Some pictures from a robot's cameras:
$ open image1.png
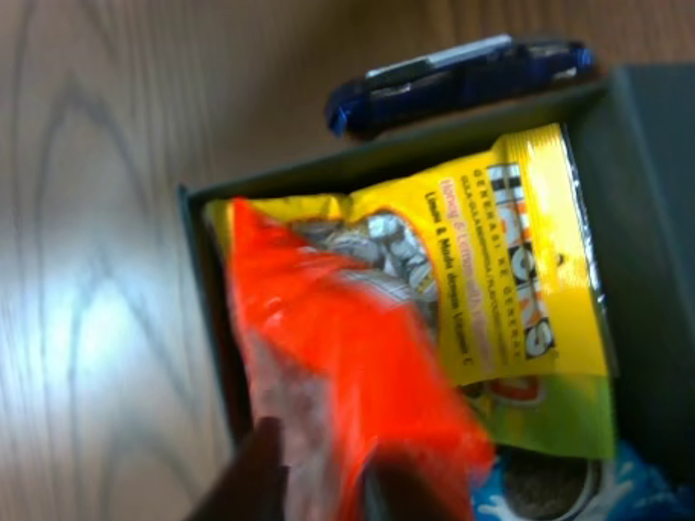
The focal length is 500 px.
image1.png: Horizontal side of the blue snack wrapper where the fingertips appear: left
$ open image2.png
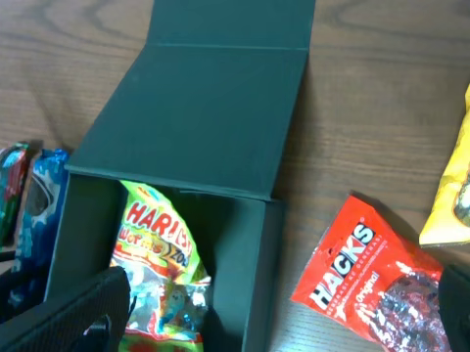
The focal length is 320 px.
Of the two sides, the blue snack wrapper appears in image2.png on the left.
